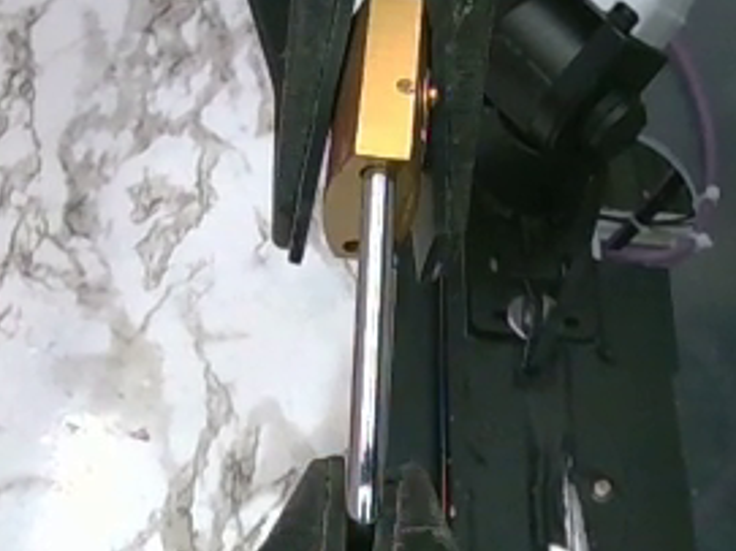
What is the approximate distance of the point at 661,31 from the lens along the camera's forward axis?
47.6 cm

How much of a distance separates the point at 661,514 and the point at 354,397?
1.342 ft

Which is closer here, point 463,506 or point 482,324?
point 463,506

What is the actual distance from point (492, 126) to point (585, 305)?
0.11m

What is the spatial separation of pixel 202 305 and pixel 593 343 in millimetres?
203

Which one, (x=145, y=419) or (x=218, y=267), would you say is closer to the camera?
(x=145, y=419)

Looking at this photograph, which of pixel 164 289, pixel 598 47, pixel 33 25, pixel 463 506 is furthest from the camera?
pixel 33 25

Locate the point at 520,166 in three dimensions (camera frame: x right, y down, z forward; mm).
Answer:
(79, -56, 555)

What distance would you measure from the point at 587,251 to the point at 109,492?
11.03 inches

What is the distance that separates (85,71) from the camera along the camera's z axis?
24.07 inches

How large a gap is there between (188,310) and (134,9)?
208 mm

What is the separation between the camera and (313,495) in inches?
5.01

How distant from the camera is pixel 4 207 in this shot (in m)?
0.56

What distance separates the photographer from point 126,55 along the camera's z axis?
24.53 inches

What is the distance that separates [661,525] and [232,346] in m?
0.23

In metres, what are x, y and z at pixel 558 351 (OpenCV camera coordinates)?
(0.100, 0.040, 0.551)

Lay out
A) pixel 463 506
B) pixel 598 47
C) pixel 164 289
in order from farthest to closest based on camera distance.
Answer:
pixel 164 289, pixel 463 506, pixel 598 47

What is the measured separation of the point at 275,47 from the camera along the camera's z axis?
179 mm

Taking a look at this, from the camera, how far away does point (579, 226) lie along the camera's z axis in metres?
0.58

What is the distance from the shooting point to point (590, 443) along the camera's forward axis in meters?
0.53

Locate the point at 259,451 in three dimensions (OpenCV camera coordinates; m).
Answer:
(-0.051, 0.084, 0.501)

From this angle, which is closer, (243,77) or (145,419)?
(145,419)

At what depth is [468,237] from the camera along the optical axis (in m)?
0.57
